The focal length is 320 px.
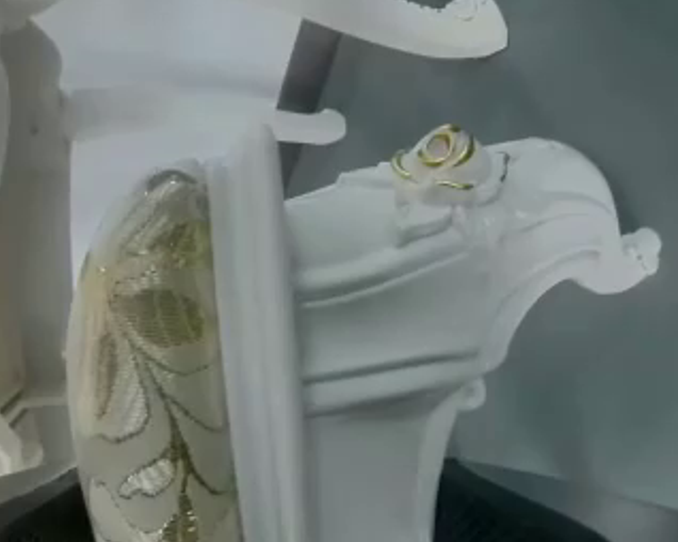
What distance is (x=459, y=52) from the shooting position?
1.248ft

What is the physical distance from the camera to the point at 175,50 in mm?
590

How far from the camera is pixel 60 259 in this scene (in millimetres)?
409

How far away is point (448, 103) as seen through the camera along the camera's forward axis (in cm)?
49.0

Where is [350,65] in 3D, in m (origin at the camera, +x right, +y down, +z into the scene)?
(0.040, -0.467, 0.690)

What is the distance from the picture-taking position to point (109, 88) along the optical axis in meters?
0.42

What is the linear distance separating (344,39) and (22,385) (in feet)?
3.08

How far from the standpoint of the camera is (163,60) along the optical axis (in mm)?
592

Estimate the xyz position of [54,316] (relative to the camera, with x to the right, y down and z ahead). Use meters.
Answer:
(-0.447, 0.064, 0.387)

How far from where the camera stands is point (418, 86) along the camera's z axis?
0.54 metres

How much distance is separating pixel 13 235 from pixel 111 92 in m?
0.28

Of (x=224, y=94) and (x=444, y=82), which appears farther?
(x=224, y=94)

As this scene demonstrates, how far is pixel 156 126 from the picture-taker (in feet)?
1.60

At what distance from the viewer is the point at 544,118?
374 mm

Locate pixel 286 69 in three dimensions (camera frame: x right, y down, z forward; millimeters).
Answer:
(-111, -497, 731)

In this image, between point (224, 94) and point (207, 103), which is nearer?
point (207, 103)

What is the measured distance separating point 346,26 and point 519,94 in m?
0.24

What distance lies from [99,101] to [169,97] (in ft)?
0.39

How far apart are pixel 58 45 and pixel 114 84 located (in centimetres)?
14.9

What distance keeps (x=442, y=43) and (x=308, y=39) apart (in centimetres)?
46.4
